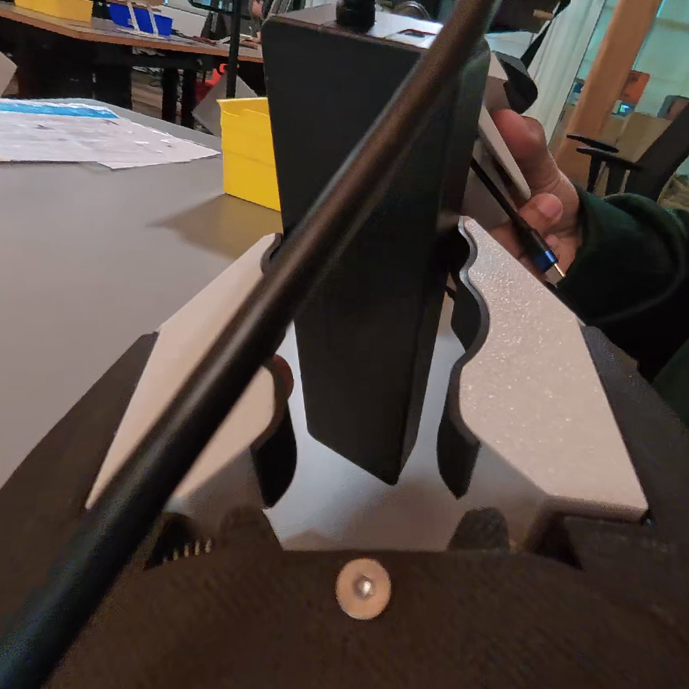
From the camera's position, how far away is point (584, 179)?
251.7cm

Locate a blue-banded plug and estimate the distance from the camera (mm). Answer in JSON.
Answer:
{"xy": [545, 260], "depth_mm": 209}

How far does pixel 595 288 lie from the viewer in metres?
0.297

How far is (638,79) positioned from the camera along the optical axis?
13.605ft

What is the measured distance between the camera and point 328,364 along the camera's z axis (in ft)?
0.523

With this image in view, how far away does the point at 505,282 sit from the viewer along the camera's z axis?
0.104m

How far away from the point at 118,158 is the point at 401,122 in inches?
23.37

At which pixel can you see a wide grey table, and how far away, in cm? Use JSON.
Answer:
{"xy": [1, 290], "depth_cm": 30.0}

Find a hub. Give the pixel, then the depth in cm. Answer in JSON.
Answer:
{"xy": [357, 349], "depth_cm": 14.9}

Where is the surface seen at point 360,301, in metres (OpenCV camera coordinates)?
(0.005, -0.014, 0.135)

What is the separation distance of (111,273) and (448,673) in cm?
35.4

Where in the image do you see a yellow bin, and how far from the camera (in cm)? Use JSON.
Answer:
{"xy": [248, 153], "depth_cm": 47.8}

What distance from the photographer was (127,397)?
0.082m

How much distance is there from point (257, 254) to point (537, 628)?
0.093m

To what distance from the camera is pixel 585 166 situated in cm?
248.1

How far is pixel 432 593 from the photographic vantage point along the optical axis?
54 mm

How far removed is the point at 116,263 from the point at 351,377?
0.272m

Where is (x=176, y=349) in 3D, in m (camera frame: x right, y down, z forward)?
(-0.031, -0.001, 0.090)

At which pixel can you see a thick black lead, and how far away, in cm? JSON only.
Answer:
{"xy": [54, 605], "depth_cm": 5.9}
